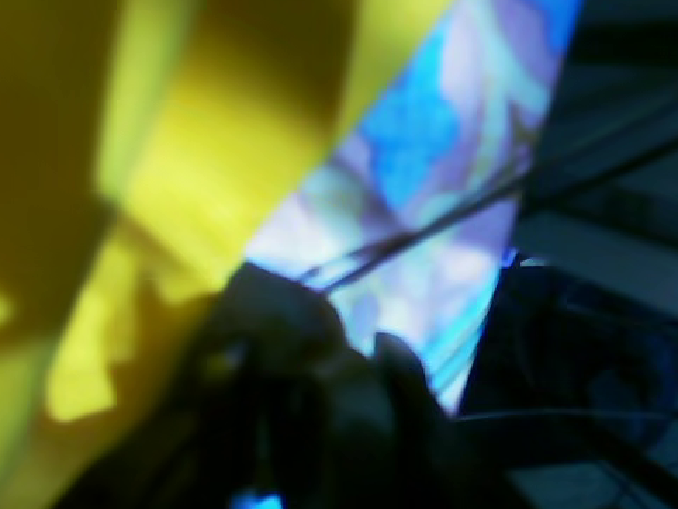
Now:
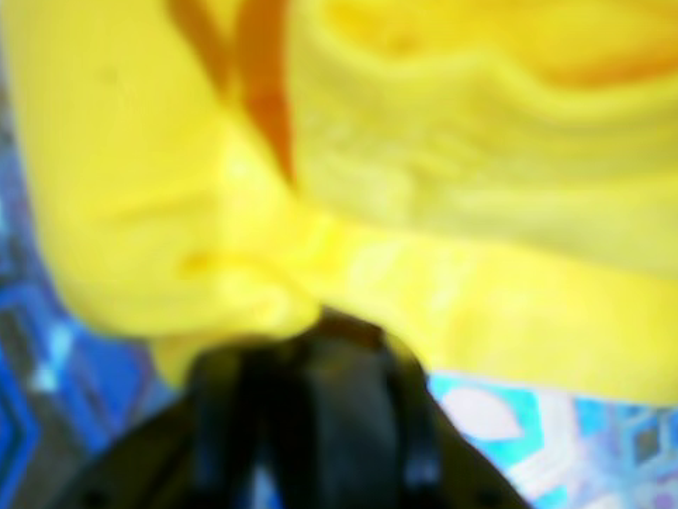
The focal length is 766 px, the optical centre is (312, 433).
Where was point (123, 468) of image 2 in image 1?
on the gripper
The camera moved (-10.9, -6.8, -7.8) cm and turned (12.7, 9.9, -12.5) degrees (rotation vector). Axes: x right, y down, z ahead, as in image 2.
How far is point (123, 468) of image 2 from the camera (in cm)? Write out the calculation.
In image 1: it moves with the camera, so can't triangulate
Depth by eye ≈ 8.9 cm
